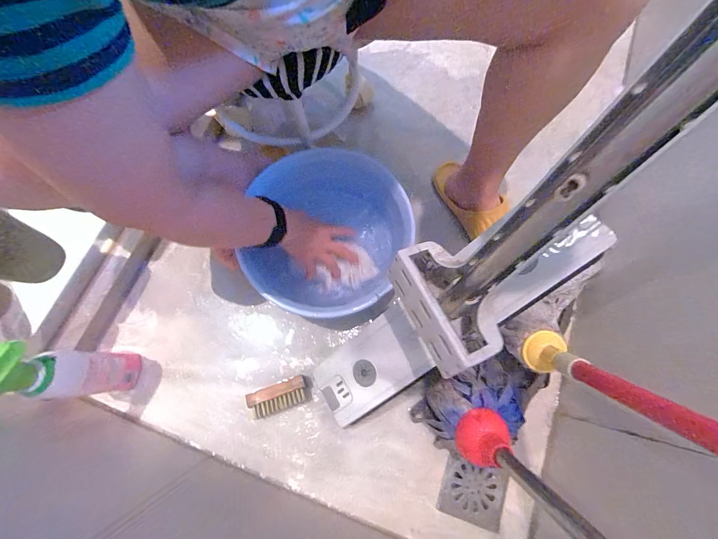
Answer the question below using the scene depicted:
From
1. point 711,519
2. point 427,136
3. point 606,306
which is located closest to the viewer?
point 711,519

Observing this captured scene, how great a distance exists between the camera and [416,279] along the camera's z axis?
32.9 centimetres

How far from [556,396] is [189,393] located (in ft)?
2.028

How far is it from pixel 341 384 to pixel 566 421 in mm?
360

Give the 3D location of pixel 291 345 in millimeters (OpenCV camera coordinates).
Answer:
(-118, 132, 557)

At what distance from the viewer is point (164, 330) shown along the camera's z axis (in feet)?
1.829

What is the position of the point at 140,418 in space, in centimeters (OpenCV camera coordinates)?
(-34.8, 23.7, 50.6)

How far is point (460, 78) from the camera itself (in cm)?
72.1

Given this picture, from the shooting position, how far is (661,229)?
470 mm

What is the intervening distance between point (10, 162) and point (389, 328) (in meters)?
0.408

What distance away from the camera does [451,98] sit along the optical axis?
0.703 meters

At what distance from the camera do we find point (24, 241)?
0.413m

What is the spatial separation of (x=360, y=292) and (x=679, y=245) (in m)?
0.465

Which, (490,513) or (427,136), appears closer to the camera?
(490,513)

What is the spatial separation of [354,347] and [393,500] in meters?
0.243

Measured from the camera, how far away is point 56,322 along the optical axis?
505 mm

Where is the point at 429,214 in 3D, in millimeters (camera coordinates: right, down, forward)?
(146, -114, 659)

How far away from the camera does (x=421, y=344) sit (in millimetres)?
437

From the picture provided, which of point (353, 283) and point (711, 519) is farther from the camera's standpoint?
point (353, 283)

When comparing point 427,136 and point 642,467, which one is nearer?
point 642,467

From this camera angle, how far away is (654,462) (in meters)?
0.359

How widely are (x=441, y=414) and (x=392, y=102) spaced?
623 mm

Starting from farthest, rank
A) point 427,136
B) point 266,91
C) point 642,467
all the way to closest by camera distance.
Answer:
point 427,136 > point 266,91 > point 642,467
